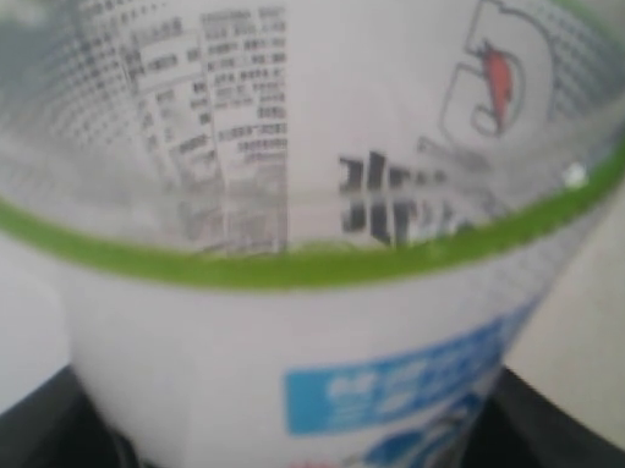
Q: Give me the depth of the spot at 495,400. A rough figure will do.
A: 92mm
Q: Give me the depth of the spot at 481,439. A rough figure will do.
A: 94mm
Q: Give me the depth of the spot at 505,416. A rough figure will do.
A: 88mm
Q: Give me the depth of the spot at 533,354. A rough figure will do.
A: 191mm
